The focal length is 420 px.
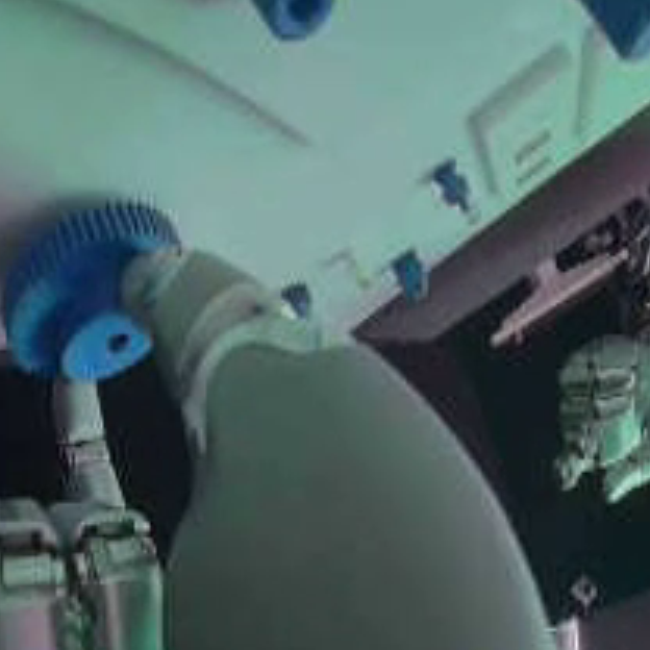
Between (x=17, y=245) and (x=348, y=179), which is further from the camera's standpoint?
(x=348, y=179)

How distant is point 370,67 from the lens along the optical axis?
0.122m

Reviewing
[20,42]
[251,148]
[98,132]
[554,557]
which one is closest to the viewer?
[20,42]

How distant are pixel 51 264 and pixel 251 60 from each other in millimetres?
69

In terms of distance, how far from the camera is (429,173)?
217 mm

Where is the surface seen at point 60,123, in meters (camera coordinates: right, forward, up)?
(-0.057, 0.083, 0.041)

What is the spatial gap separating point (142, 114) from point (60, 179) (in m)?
0.025

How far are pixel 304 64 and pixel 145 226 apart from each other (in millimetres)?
58

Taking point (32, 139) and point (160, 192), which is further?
point (160, 192)

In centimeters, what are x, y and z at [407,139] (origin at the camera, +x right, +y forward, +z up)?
(3.6, 17.7, 6.2)

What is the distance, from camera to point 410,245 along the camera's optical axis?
29.4 cm

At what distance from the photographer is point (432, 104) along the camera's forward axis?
163 millimetres

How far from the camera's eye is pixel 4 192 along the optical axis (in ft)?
0.279

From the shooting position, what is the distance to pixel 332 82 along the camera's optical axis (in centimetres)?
11.8

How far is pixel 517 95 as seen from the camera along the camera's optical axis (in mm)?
180

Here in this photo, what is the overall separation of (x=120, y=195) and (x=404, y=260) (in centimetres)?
21.7

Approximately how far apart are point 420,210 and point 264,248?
4.24 inches

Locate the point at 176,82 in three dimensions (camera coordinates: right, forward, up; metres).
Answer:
(-0.032, 0.094, 0.048)

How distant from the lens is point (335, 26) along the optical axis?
0.326 ft

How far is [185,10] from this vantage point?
0.072m

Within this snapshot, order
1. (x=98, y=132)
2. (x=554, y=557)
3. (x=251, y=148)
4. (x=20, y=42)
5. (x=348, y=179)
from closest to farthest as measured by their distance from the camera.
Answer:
(x=20, y=42) → (x=98, y=132) → (x=251, y=148) → (x=348, y=179) → (x=554, y=557)

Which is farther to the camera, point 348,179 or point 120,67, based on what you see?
point 348,179

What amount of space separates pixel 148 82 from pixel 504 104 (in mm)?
155
